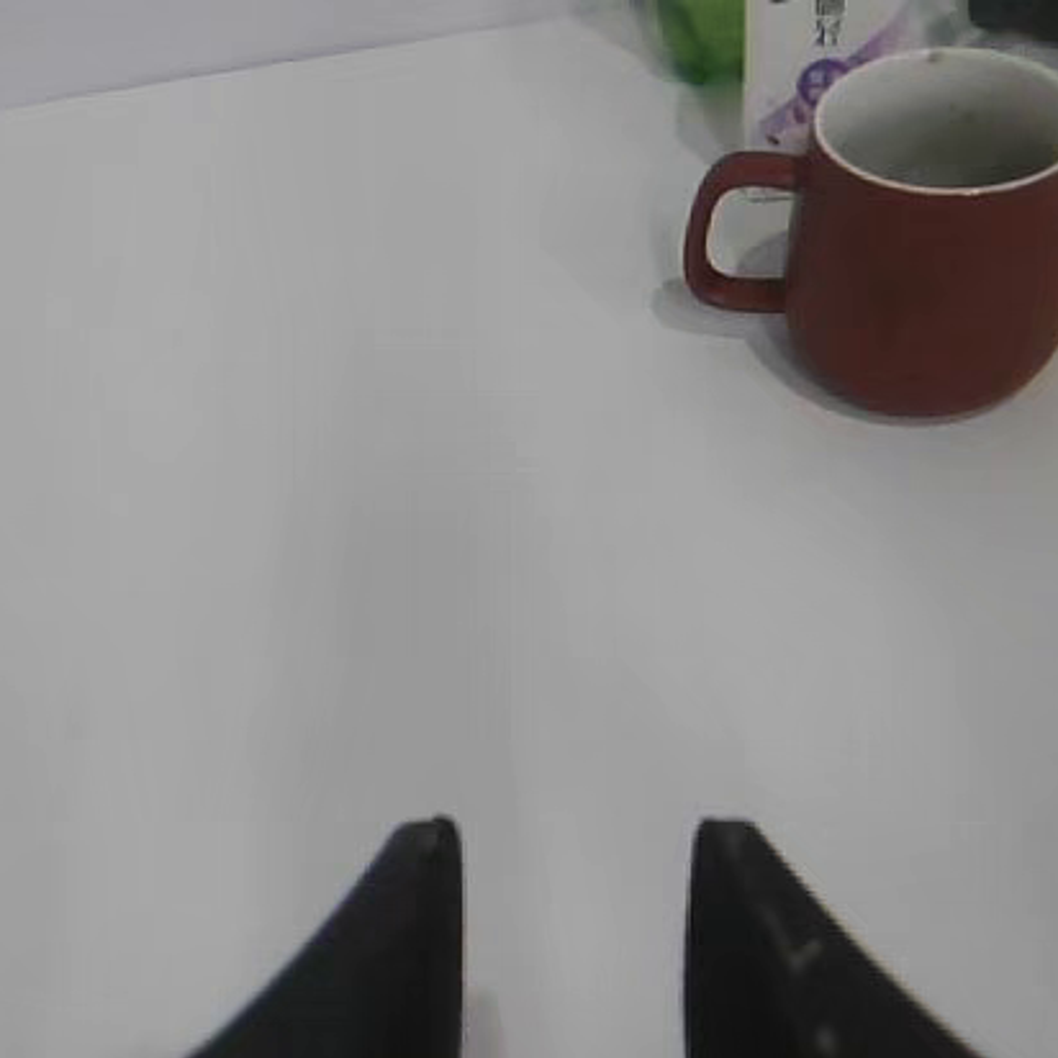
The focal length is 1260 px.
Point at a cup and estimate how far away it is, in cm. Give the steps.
Pixel: (992, 237)
Edge pixels: (871, 409), (903, 54)
Size in pixels = sqrt((903 - 871)^2 + (409 - 54)^2) = 356 px
Actual size: about 10.7 cm
Distance = focal length * actual size / size in pixels = 1260 * 10.7 / 356 = 37.9 cm
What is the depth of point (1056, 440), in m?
0.385
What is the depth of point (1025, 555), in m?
0.358
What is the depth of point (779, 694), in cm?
33.7
